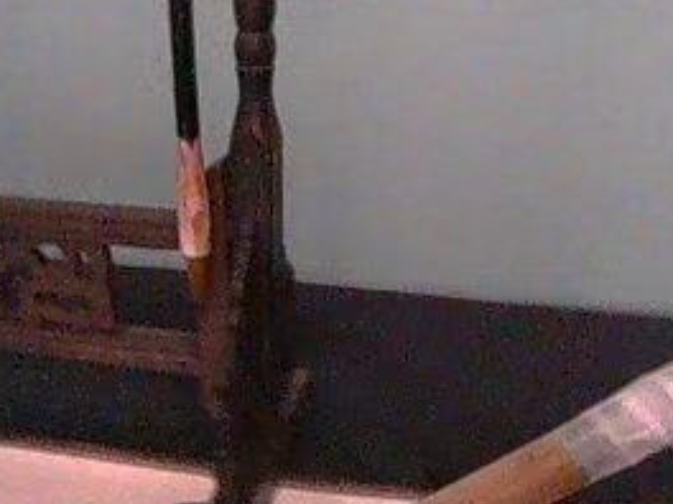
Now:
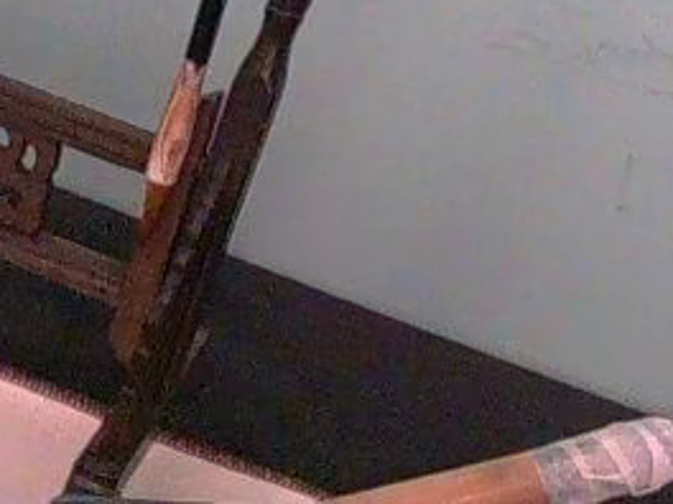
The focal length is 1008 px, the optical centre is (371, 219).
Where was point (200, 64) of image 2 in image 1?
[192, 139]
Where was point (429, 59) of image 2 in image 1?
[454, 46]
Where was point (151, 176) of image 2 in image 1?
[186, 252]
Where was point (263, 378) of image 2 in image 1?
[377, 397]
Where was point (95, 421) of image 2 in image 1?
[214, 484]
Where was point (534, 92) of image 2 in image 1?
[565, 46]
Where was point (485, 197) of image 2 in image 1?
[552, 160]
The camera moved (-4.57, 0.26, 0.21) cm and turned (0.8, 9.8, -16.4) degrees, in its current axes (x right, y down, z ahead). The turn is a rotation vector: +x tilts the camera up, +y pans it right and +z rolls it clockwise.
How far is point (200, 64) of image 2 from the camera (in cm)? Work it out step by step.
Match in image 1: (192, 139)
Lens distortion: small
Corrected for the turn = (192, 139) rotated by (-0.8, -9.8, 16.4) degrees = (39, 75)
Shift in x = 39 − 200 = -161 px
Pixels from centre = 39 − 371 = -332 px
Depth = (focal length × move right − pixels from centre × move ahead) ÷ shift = (1008 × (-4.57) − (-332) × 0.21) ÷ (-161) = (-4606.56 − (-69.72)) ÷ (-161) = -4536.84 ÷ (-161) = 28.2 cm
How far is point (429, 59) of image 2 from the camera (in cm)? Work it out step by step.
Match in image 1: (454, 46)
Lens distortion: small
Corrected for the turn = (454, 46) rotated by (-0.8, -9.8, 16.4) degrees = (327, 67)
Shift in x = 327 − 429 = -102 px
Pixels from centre = 327 − 371 = -44 px
Depth = (focal length × move right − pixels from centre × move ahead) ÷ shift = (1008 × (-4.57) − (-44) × 0.21) ÷ (-102) = (-4606.56 − (-9.24)) ÷ (-102) = -4597.32 ÷ (-102) = 45.1 cm
